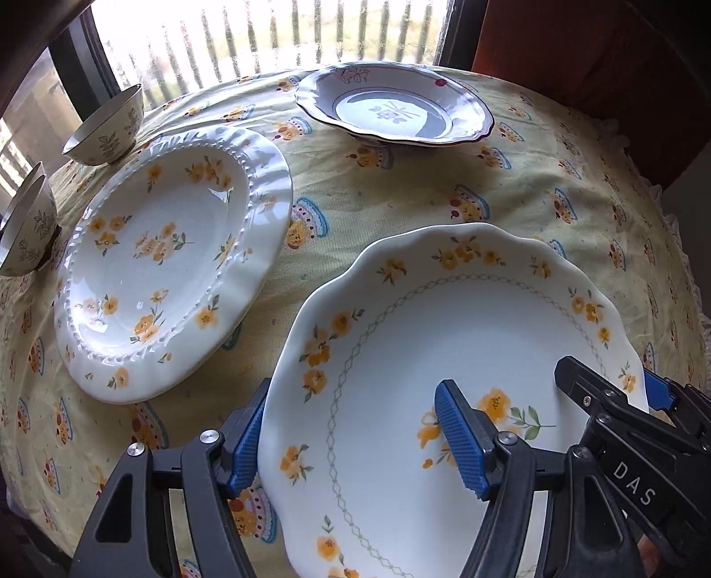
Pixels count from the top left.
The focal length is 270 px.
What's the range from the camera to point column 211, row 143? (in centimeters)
about 13.7 cm
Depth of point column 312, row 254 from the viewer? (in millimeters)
about 148 mm
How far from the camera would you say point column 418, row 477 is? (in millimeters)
about 115 mm
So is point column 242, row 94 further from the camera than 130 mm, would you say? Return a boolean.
true
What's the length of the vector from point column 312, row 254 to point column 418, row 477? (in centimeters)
about 13.1 cm
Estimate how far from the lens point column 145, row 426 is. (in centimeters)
about 10.6 cm
